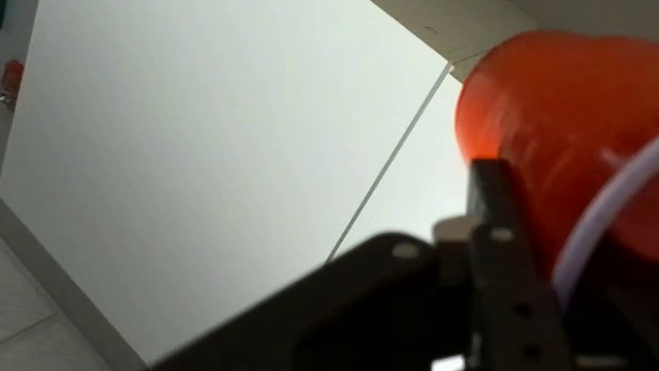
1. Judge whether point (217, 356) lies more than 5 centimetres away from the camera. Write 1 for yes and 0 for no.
1
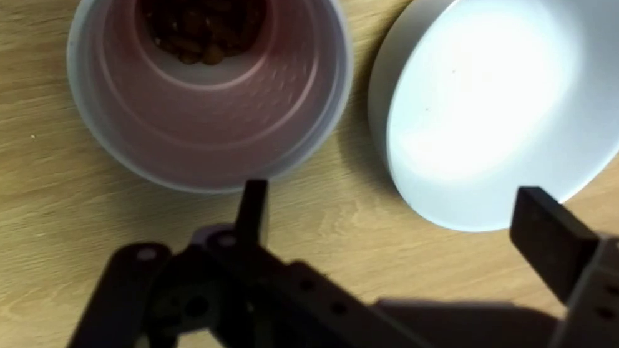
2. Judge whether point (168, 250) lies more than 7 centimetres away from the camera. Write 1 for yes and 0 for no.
1
